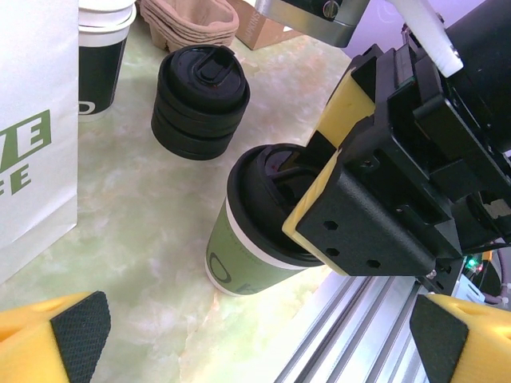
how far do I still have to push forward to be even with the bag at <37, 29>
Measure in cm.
Still 5.9 centimeters.
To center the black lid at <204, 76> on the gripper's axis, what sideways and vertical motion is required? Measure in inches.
Go 2.0 inches left and 1.0 inches up.
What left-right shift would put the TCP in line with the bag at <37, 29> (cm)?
Roughly 8.3 centimeters left.
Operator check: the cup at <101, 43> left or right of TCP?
Hmm, left.
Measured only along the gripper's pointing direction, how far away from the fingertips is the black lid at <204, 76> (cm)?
Around 23.1 centimeters to go.
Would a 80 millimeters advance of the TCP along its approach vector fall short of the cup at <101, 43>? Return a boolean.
true
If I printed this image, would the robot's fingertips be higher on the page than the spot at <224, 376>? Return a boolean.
True.
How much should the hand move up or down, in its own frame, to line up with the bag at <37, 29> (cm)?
The up/down move of the end effector in its own frame that lines it up with the bag at <37, 29> is 6.9 centimeters up.
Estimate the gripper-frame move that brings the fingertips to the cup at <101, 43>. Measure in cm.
The gripper should go 12.3 centimeters left, 5.5 centimeters up and 19.3 centimeters forward.
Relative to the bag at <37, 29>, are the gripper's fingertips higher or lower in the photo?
The gripper's fingertips are lower in the photo.
